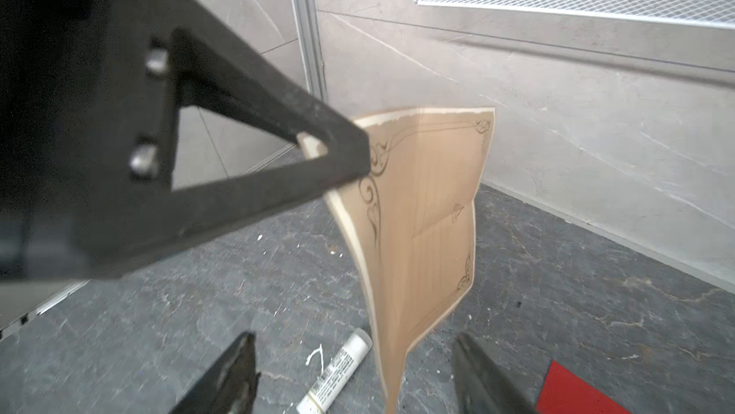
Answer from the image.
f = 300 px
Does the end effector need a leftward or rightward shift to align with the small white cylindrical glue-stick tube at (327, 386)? left
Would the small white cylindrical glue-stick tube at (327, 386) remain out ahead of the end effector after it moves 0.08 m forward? yep
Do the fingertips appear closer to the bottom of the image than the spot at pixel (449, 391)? nope
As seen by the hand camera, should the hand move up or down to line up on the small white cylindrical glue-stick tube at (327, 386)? down
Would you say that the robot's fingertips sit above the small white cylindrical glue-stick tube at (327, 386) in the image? yep
